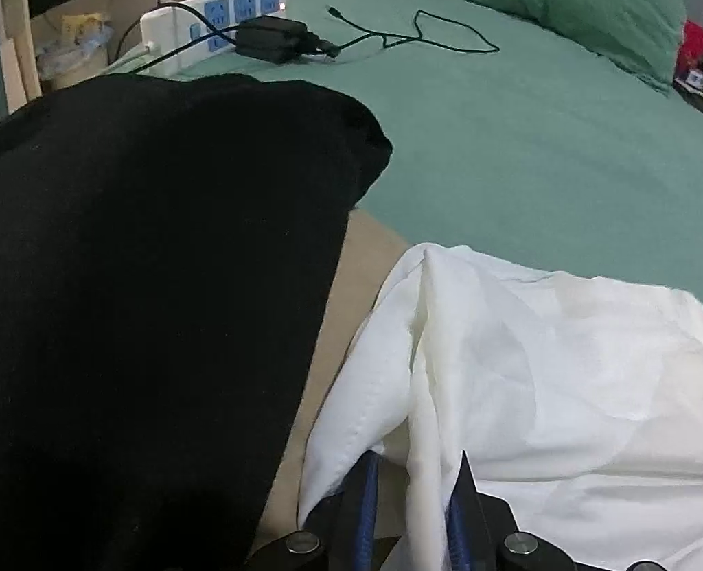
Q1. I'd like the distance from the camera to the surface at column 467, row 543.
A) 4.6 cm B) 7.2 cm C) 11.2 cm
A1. B

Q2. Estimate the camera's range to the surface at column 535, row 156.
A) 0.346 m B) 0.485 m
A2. A

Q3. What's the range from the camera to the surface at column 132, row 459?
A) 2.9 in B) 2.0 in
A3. A

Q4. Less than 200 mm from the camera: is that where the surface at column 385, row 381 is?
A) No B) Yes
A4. B

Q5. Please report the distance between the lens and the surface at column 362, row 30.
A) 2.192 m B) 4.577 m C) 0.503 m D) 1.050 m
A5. C

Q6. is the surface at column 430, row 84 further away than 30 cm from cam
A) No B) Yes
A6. B

